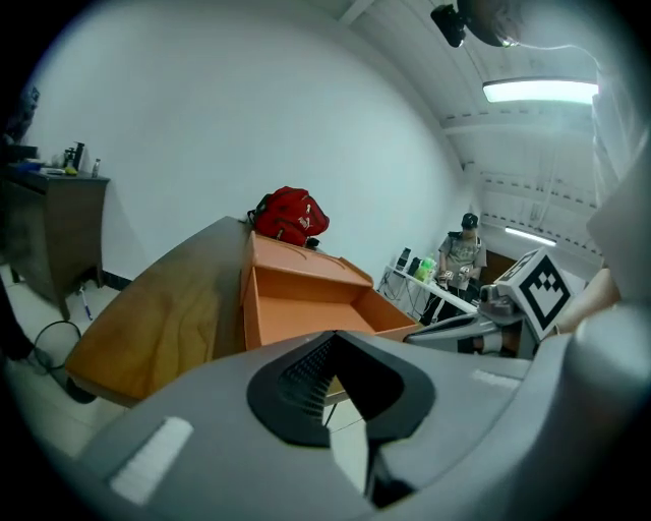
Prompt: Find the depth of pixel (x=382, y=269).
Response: Depth: 1.58 m.

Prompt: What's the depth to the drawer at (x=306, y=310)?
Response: I'd estimate 0.25 m.

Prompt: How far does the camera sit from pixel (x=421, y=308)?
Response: I'd estimate 1.84 m.

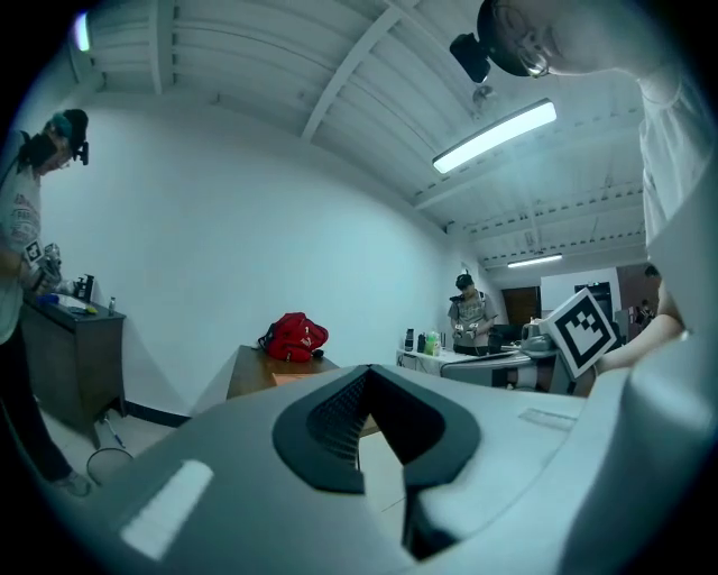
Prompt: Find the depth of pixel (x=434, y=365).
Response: Depth: 1.82 m.

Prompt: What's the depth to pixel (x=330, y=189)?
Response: I'd estimate 1.49 m.

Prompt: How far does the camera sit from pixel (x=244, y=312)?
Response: I'd estimate 1.03 m.

